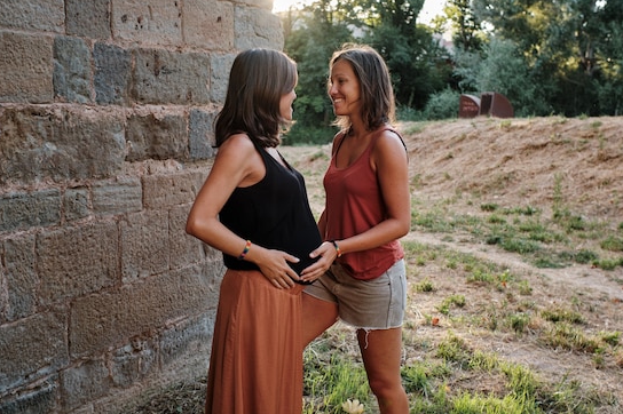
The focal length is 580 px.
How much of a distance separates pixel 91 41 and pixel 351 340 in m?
2.90

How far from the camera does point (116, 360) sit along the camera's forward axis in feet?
10.8

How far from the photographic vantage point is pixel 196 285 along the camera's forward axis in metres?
3.72

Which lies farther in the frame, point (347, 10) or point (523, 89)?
point (347, 10)

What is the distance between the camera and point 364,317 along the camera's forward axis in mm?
2570

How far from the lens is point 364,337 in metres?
2.66

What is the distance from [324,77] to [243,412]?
2539 cm

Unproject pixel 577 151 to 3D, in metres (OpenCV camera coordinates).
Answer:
(5.13, -1.07, 11.03)

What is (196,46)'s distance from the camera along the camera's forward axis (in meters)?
3.55

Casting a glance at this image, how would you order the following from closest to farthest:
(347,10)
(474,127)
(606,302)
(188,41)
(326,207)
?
(326,207), (188,41), (606,302), (474,127), (347,10)

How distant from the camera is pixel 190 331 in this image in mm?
3736

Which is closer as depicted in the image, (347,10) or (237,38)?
(237,38)

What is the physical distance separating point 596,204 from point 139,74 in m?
8.24

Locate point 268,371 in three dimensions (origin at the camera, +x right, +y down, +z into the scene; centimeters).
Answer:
(-17, 64, 224)

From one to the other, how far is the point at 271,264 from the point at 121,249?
135 centimetres

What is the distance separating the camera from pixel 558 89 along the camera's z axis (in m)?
18.7

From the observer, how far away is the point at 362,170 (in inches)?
99.5

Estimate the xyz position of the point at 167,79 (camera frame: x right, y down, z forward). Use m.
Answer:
(-0.84, -0.75, 3.41)

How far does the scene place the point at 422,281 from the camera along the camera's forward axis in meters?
6.09

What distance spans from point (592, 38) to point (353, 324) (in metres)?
18.3

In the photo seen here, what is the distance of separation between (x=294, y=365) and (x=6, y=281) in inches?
55.4

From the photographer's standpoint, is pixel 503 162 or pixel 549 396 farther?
pixel 503 162

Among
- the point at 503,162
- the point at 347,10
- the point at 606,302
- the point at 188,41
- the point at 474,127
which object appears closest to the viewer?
the point at 188,41
